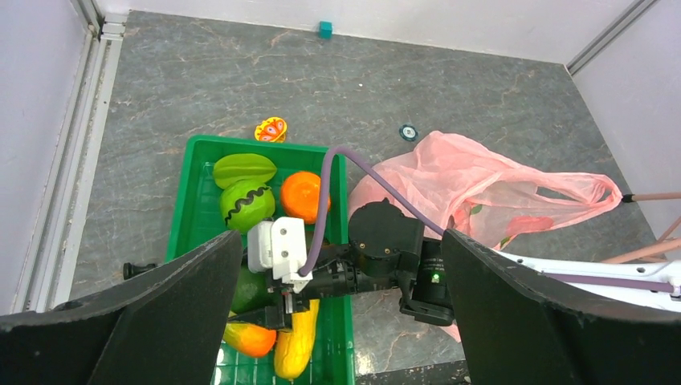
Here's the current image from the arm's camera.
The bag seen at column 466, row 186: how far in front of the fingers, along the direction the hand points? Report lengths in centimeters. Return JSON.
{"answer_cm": 25.5}
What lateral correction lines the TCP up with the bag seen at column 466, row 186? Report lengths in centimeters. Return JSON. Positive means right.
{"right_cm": 18.2}
